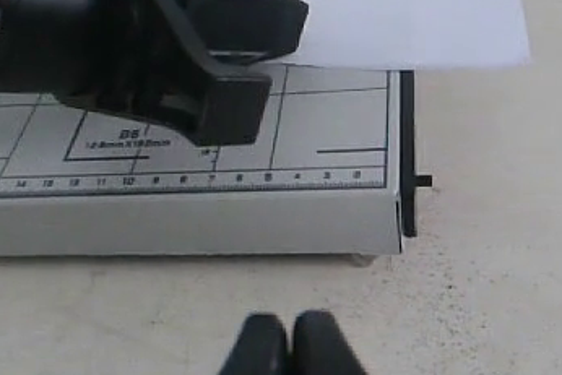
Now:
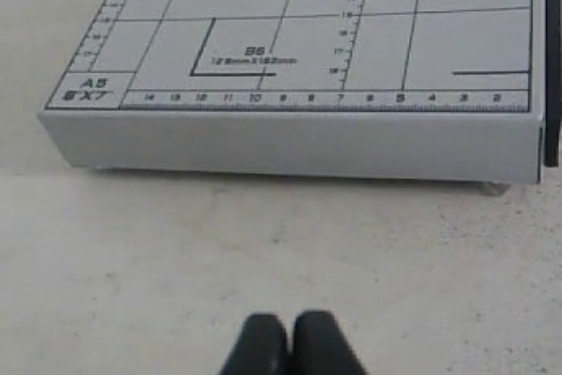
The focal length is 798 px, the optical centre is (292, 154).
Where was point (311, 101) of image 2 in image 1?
[183, 182]
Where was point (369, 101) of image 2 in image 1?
[239, 181]
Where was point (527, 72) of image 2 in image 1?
[383, 149]
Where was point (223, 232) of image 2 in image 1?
[100, 316]
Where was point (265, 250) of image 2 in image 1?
[142, 333]
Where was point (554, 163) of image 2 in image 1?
[413, 233]
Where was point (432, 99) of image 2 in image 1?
[298, 177]
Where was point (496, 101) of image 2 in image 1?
[356, 178]
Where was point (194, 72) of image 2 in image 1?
[67, 157]
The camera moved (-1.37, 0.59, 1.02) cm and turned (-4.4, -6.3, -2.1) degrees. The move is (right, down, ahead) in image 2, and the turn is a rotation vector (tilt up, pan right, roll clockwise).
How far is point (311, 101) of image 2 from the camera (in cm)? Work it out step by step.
Match in image 1: (183, 182)
Lens distortion: small
Without the rotation = (183, 182) rotated by (4.4, 6.3, 2.1) degrees = (272, 118)
Shift in x = 272 - 311 = -39 px
Pixels from centre = 272 - 292 = -20 px
Depth = (focal length × move right - pixels from centre × move ahead) / shift = (798 × (-1.37) - (-20) × 1.02) / (-39) = (-1093.26 - (-20.4)) / (-39) = -1072.86 / (-39) = 27.5 cm
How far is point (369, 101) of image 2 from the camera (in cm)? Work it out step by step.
Match in image 1: (239, 181)
Lens distortion: small
Without the rotation = (239, 181) rotated by (4.4, 6.3, 2.1) degrees = (327, 119)
Shift in x = 327 - 369 = -42 px
Pixels from centre = 327 - 292 = 35 px
Depth = (focal length × move right - pixels from centre × move ahead) / shift = (798 × (-1.37) - 35 × 1.02) / (-42) = (-1093.26 - 35.7) / (-42) = -1128.96 / (-42) = 26.9 cm
